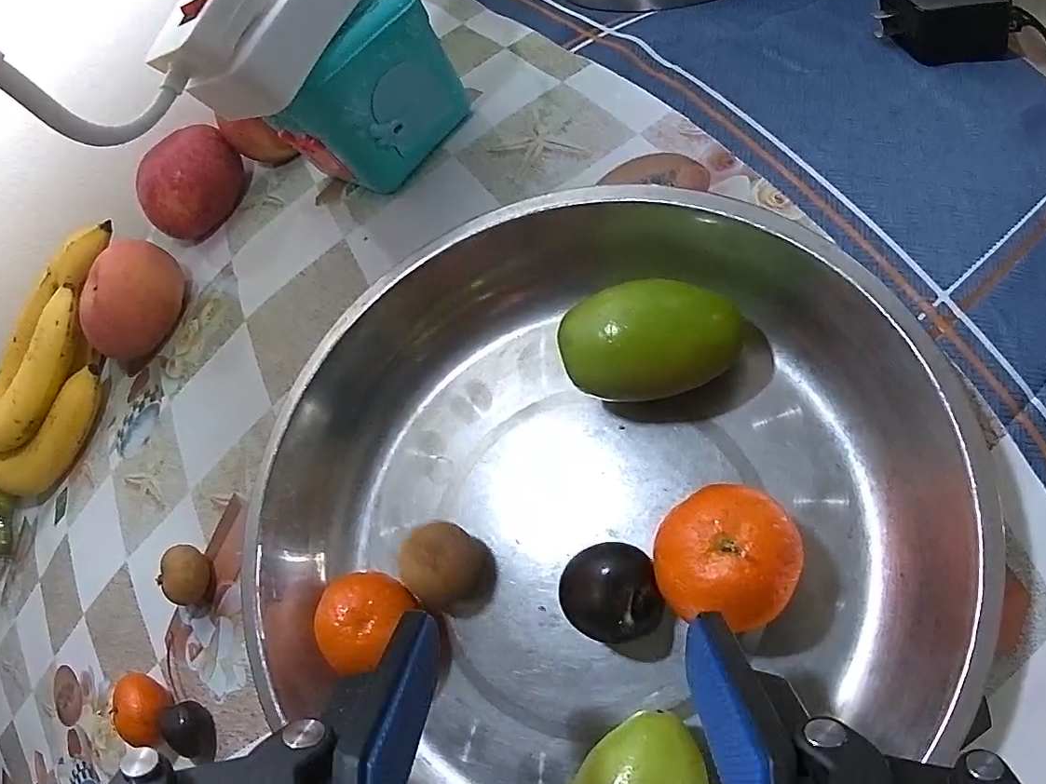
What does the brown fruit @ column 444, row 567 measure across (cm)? 2.8 cm.
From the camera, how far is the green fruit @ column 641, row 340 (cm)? 15.5 cm.
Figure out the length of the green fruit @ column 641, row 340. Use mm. 54 mm.
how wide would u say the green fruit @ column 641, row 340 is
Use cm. 3.5 cm.
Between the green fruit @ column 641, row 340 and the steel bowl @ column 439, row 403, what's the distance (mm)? 82 mm.
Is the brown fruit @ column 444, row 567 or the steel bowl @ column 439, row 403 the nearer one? The brown fruit.
